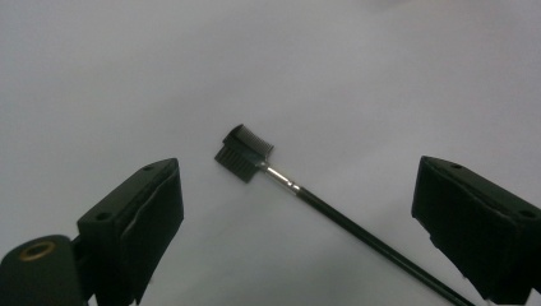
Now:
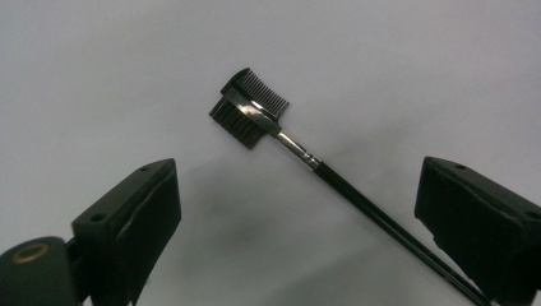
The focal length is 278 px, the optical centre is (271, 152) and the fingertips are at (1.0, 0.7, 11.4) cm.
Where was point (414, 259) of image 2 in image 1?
[401, 272]
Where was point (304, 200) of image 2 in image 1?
[292, 220]
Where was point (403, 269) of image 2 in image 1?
[390, 281]
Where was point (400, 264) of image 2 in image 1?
[387, 276]
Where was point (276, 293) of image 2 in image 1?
out of view
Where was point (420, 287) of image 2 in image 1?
[410, 297]
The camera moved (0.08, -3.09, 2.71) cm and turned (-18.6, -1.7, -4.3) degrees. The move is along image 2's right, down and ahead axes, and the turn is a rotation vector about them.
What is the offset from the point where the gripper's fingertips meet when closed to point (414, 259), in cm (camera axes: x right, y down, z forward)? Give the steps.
Match in image 1: (401, 272)
Lens distortion: small
With the camera's turn undone = (401, 272) rotated by (18.6, 1.7, 4.3) degrees = (394, 185)
Shift in y = 185 - 259 = -74 px
Pixels from centre = 185 - 152 = 33 px
Depth = (focal length * move down - pixels from centre * move ahead) / shift = (278 * (-3.09) - 33 * 2.71) / (-74) = (-859.02 - 89.43) / (-74) = -948.45 / (-74) = 12.8 cm
Right of the camera = (x - centre x) * depth / focal length = (414 - 271) * 12.8 / 278 = 6.6 cm
Down from the camera = (y - centre y) * depth / focal length = (259 - 152) * 12.8 / 278 = 4.9 cm
From the fingertips = (right, down, depth) - fingertips = (6.6, 4.9, 12.8) - (1.0, 0.7, 11.4) = (5.6, 4.2, 1.4) cm
Would the fingertips close on that exact spot? no
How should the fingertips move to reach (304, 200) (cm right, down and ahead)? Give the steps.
Match in image 1: (292, 220)
Lens distortion: small
With the camera's turn undone = (292, 220) rotated by (18.6, 1.7, 4.3) degrees = (298, 130)
Shift in y = 130 - 200 = -70 px
Pixels from centre = 130 - 152 = -22 px
Depth = (focal length * move down - pixels from centre * move ahead) / shift = (278 * (-3.09) - (-22) * 2.71) / (-70) = (-859.02 - (-59.62)) / (-70) = -799.4 / (-70) = 11.4 cm
Right of the camera = (x - centre x) * depth / focal length = (304 - 271) * 11.4 / 278 = 1.4 cm
Down from the camera = (y - centre y) * depth / focal length = (200 - 152) * 11.4 / 278 = 2.0 cm
From the fingertips = (right, down, depth) - fingertips = (1.4, 2.0, 11.4) - (1.0, 0.7, 11.4) = (0.4, 1.3, 0.0) cm
Would the fingertips close on that exact spot? maybe
